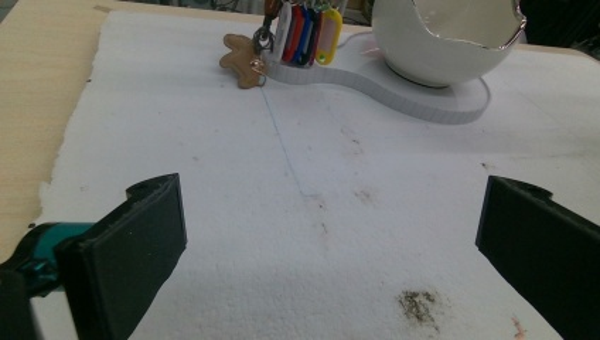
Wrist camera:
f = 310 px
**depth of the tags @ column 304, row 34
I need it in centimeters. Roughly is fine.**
26 cm

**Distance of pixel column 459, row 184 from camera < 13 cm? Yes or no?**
no

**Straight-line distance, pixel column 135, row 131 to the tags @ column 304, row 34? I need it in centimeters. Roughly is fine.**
16 cm

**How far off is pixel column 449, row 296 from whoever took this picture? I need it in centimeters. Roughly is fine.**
17 cm

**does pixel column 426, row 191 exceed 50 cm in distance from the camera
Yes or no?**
no

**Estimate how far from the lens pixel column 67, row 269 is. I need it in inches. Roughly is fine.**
2 in

